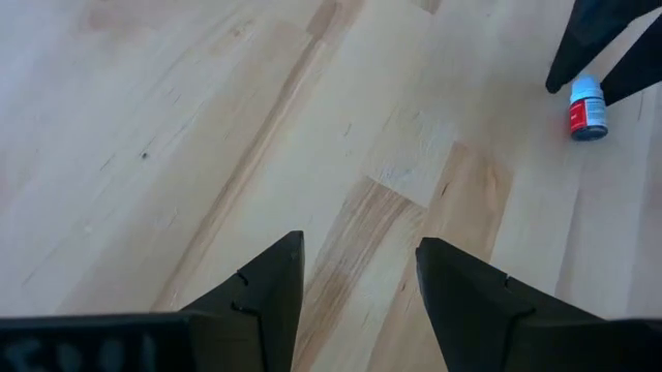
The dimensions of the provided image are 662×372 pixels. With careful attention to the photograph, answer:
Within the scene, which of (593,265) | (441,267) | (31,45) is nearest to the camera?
(441,267)

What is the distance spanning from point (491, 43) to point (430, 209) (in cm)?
13.1

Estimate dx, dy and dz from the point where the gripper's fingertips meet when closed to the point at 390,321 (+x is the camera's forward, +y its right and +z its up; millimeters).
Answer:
(55, 18, -46)

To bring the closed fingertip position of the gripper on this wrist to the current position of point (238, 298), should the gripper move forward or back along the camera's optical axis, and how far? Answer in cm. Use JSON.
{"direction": "back", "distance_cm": 4.6}

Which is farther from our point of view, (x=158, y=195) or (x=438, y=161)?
(x=438, y=161)

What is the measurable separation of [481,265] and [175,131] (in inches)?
5.98

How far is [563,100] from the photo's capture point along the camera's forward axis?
0.227 meters

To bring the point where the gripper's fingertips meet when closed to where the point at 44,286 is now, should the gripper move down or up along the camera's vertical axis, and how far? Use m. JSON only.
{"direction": "down", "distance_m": 0.022}

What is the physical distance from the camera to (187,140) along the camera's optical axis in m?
0.168

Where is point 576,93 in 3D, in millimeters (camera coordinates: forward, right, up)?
(212, 155, 61)

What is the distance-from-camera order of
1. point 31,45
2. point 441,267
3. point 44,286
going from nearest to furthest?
point 441,267 → point 44,286 → point 31,45

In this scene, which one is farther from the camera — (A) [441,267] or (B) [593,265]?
(B) [593,265]

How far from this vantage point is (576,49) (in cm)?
19.7

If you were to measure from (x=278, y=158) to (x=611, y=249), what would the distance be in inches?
8.15

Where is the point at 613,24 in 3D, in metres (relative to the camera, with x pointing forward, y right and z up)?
(0.179, 0.151, 0.089)

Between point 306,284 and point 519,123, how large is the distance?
16.8 centimetres

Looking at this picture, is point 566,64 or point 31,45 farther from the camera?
point 566,64

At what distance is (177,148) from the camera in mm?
166

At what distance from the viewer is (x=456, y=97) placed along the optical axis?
0.209 m

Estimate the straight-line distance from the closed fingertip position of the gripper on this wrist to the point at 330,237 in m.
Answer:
0.062

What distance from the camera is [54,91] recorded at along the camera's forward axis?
16.1 cm

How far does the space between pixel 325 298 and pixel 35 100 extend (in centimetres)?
16.8

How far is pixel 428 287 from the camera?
0.096m

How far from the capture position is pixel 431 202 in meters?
0.186

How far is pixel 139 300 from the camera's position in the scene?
0.145 metres

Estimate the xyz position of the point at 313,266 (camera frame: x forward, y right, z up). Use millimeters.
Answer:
(164, -10, -38)

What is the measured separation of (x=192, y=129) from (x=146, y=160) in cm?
2.7
